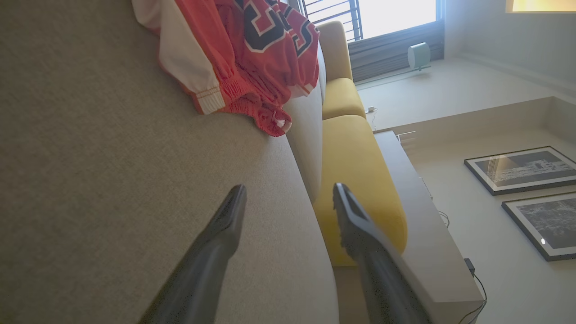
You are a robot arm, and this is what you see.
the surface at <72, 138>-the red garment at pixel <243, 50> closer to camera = the surface at <72, 138>
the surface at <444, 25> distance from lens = 3.05 meters
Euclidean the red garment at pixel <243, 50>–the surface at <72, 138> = 0.16 meters
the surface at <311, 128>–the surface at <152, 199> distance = 0.80 meters
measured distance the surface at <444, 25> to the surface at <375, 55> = 1.01 meters
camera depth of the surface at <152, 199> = 0.14 meters
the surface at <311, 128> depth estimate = 0.90 meters
